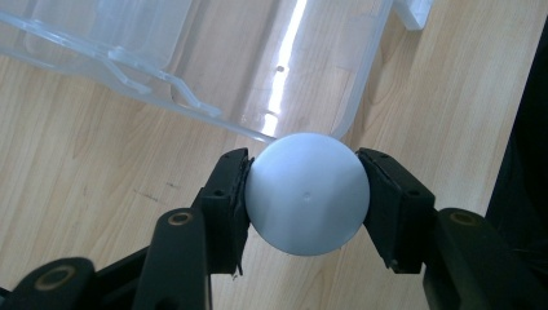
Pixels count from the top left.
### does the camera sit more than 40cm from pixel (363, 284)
no

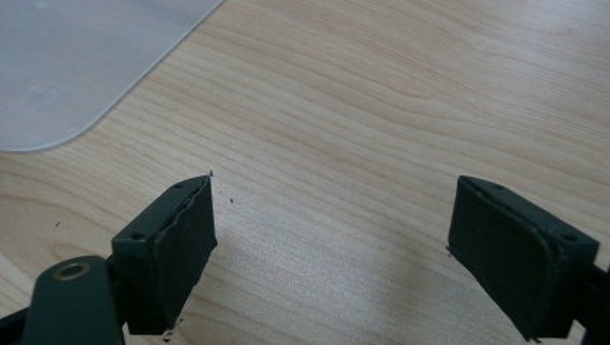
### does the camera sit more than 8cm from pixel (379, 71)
yes

